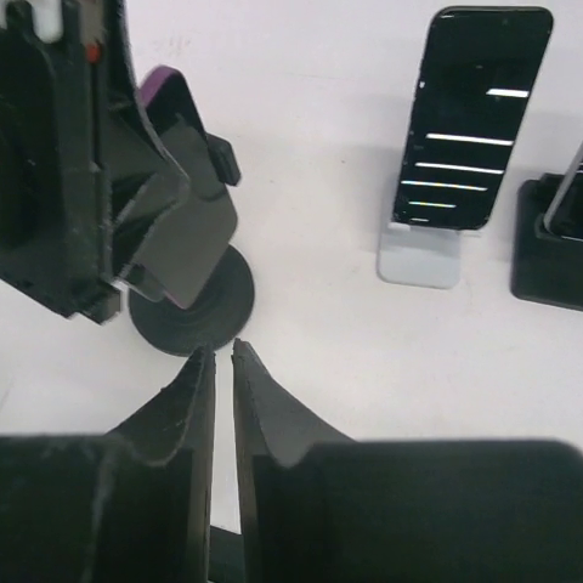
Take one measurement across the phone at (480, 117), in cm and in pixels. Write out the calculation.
Real size ≈ 7.0 cm
Endpoints: (415, 102), (519, 126)
Apparent size = √((519 − 415)² + (126 − 102)²) = 107 px
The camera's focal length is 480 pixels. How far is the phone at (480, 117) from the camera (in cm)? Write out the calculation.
Distance = focal length × real size ÷ apparent size = 480 × 7.0 ÷ 107 = 31.4 cm
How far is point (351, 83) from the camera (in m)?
0.494
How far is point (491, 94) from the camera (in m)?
0.308
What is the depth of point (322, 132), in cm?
47.3
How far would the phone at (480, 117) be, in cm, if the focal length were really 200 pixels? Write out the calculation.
Distance = focal length × real size ÷ apparent size = 200 × 7.0 ÷ 107 = 13.1 cm
